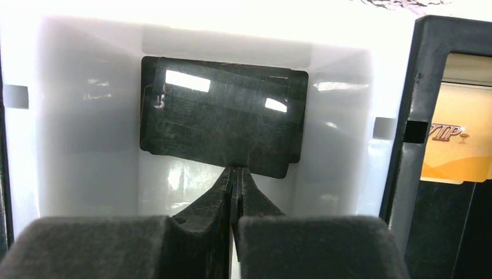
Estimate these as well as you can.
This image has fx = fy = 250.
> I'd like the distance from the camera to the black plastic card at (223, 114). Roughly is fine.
6 inches
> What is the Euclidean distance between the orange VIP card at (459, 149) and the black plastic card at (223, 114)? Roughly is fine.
6 inches
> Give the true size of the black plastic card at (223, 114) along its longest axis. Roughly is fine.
4 inches
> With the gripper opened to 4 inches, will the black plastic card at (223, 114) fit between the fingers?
yes
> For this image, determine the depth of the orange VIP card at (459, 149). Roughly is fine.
6 inches
